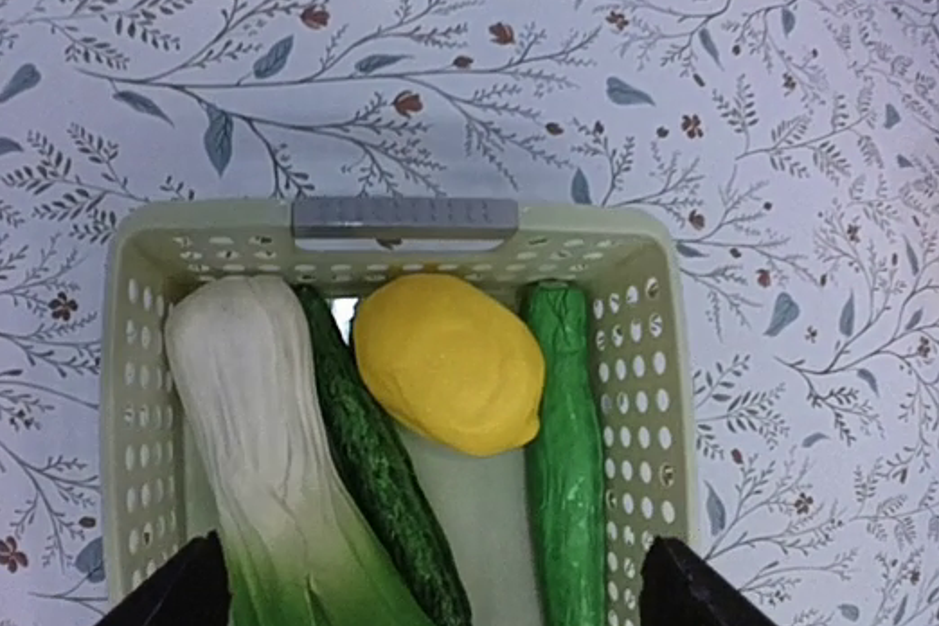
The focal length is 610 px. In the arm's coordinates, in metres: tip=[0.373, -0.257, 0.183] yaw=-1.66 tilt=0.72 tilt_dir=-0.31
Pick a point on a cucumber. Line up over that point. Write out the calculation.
Cucumber: at (565, 456)
Going straight down, the gripper lands at: (367, 483)
Error right in the picture: about 0.084 m
Error up in the picture: about 0.010 m
Picture right, in the arm's axes = (cos(yaw), sin(yaw)) = (cos(-1.66), sin(-1.66)) = (-0.089, -0.996)
Picture up, in the arm's axes = (-sin(yaw), cos(yaw)) = (0.996, -0.089)
Move = error right * picture right + error up * picture up = 0.084 * (-0.089, -0.996) + 0.010 * (0.996, -0.089) = (0.002, -0.085) m
New position = tip + move = (0.373, -0.257) + (0.002, -0.085) = (0.375, -0.342) m
Length of the move = sqrt(0.002^2 + (-0.085)^2) = 0.085 m
Lined up to begin with (within 0.02 m)? 0.085 >= 0.02, so no
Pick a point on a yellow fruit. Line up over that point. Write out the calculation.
Yellow fruit: at (448, 360)
Going straight down, the gripper lands at: (367, 483)
Error right in the picture: about 0.027 m
Error up in the picture: about 0.049 m
Picture right, in the arm's axes = (cos(yaw), sin(yaw)) = (cos(-1.66), sin(-1.66)) = (-0.089, -0.996)
Picture up, in the arm's axes = (-sin(yaw), cos(yaw)) = (0.996, -0.089)
Move = error right * picture right + error up * picture up = 0.027 * (-0.089, -0.996) + 0.049 * (0.996, -0.089) = (0.046, -0.031) m
New position = tip + move = (0.373, -0.257) + (0.046, -0.031) = (0.419, -0.288) m
Length of the move = sqrt(0.046^2 + (-0.031)^2) = 0.055 m
Lined up to begin with (within 0.02 m)? 0.055 >= 0.02, so no
